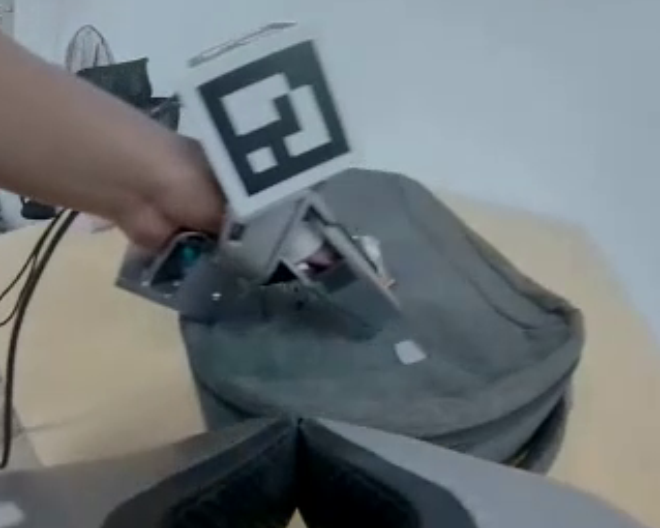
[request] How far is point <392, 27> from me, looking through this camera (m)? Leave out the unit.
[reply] 0.800
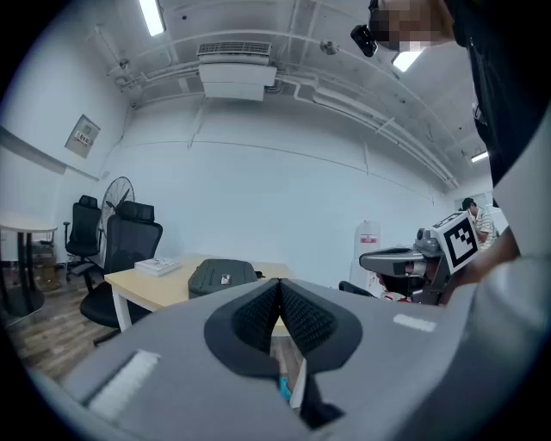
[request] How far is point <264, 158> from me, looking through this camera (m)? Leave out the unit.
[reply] 1.464
